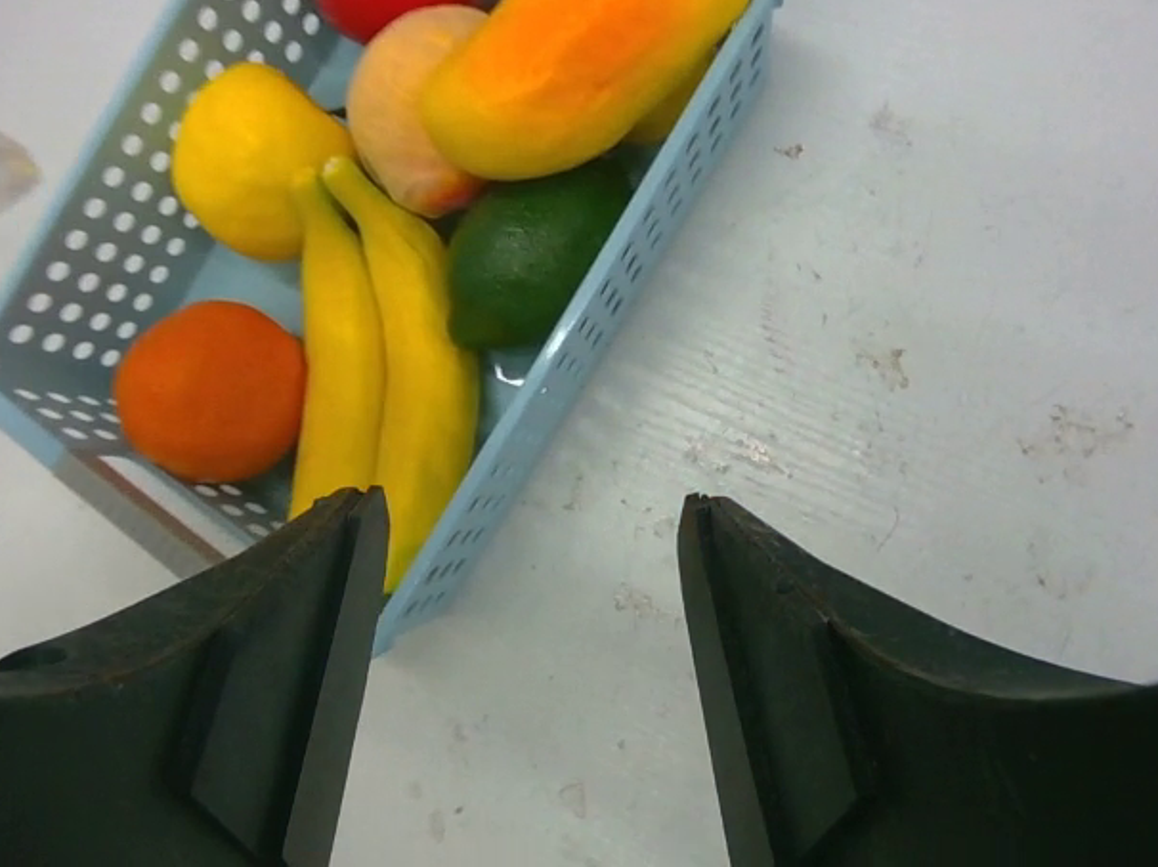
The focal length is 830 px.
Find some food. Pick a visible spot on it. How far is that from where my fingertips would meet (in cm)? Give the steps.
Where the fingertips would meet: pixel (529, 509), depth ≈ 14.9 cm
Food: pixel (211, 369), depth ≈ 31.4 cm
Ahead = object depth - fingertip depth = 31.4 - 14.9 = 16.5 cm
Right of the fingertips ≈ -12.4 cm
Down from the fingertips ≈ -3.3 cm
Total distance = sqrt(ahead^2 + right^2 + down^2) = sqrt(16.5^2 + (-12.4)^2 + (-3.3)^2) = 20.9 cm
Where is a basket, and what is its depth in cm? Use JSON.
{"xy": [121, 264], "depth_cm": 35.9}
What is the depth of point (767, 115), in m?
0.342
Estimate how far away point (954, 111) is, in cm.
32.3
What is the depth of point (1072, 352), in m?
0.301
